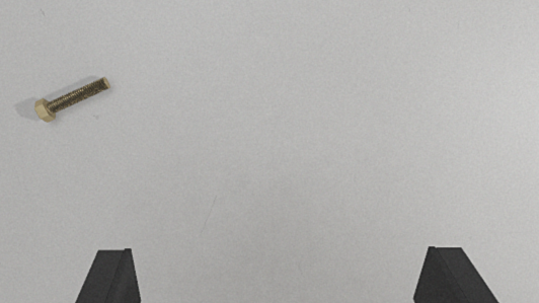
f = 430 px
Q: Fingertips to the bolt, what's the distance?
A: 8.4 in
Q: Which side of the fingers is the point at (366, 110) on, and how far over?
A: 2.9 in to the right
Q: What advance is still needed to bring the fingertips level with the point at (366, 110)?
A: 7.5 in
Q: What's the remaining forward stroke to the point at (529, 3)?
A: 8.4 in
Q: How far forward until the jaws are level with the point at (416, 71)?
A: 7.8 in
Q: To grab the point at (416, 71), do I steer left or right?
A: Right
